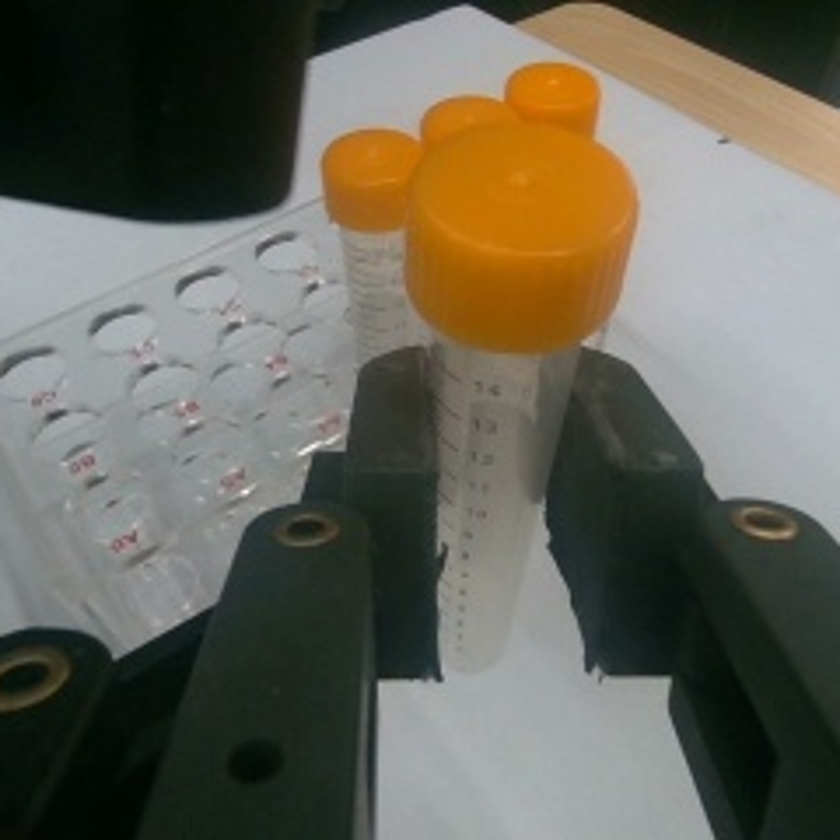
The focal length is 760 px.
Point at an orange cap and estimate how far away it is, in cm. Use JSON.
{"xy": [372, 155], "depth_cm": 14.5}
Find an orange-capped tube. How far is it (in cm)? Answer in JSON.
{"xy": [554, 92], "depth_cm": 16.1}
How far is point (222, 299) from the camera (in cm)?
20.1
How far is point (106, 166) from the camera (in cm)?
5.0
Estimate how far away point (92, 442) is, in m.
0.170
